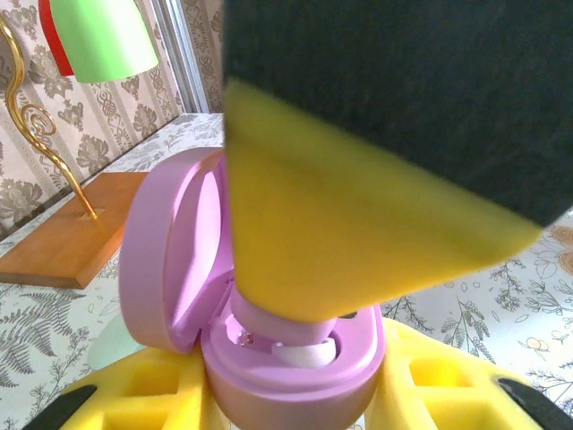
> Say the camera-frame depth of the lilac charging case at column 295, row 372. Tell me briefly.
About 6.1 cm from the camera.
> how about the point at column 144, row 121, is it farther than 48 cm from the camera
Yes.
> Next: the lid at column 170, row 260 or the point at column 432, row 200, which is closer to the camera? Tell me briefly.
The point at column 432, row 200 is closer.
